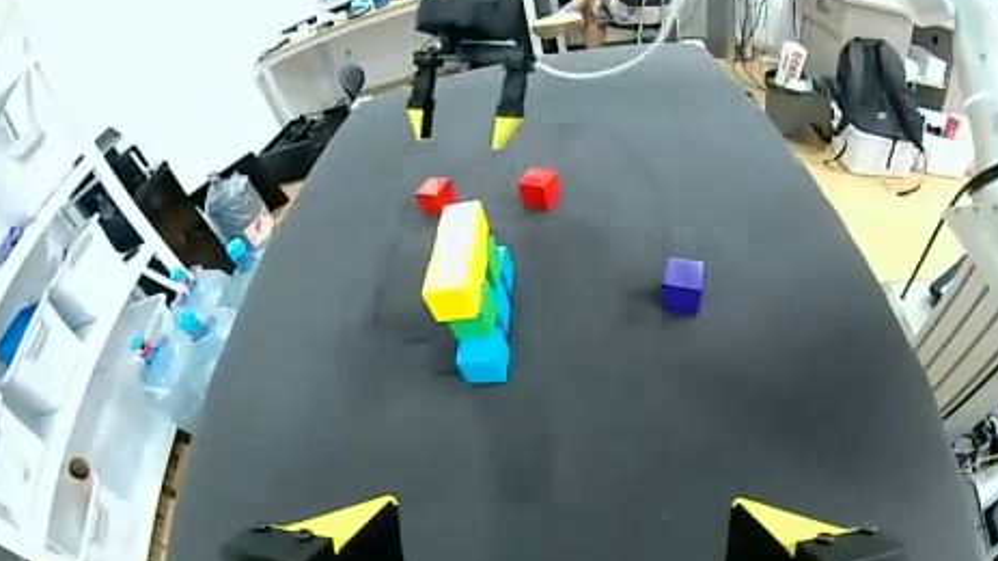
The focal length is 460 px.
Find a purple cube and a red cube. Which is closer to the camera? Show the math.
Purple cube: at (682, 288), depth ~ 33.1 cm
Red cube: at (537, 188), depth ~ 43.1 cm
Depths: 33.1 < 43.1
Closer: purple cube
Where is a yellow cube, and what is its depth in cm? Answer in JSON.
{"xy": [458, 270], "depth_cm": 28.7}
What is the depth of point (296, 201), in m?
0.570
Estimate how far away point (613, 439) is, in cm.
30.1
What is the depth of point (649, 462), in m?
0.287
